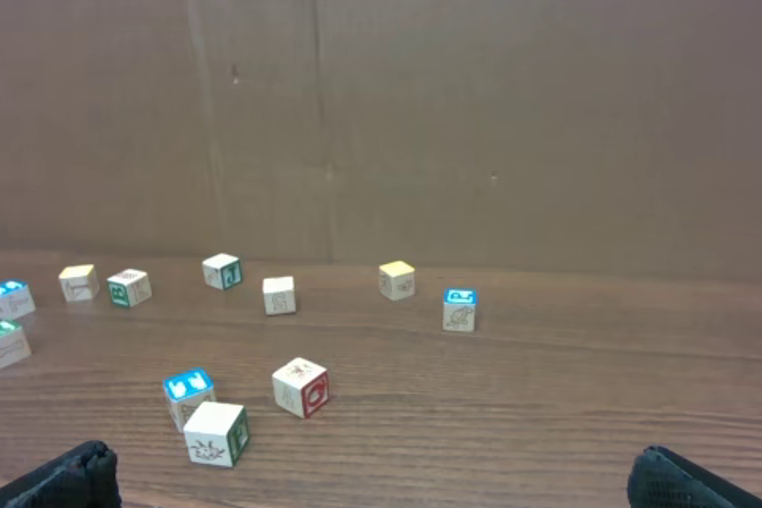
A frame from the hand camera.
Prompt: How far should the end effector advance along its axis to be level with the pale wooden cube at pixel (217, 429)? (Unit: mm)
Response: Estimated 191 millimetres.

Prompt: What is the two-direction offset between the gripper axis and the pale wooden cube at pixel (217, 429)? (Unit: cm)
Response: Shift 11.1 centimetres to the left and 15.4 centimetres down.

